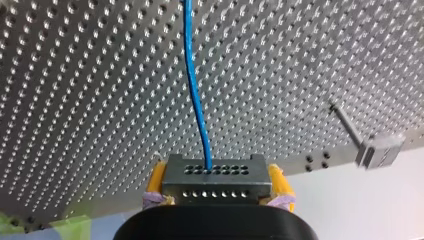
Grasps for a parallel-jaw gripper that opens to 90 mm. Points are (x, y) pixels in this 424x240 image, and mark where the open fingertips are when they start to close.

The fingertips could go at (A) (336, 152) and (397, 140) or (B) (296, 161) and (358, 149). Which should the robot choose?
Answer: A

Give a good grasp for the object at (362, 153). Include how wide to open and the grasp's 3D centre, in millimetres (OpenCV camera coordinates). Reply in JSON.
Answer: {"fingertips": [[350, 164], [391, 117]], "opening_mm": 88, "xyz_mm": [196, 18, 380]}

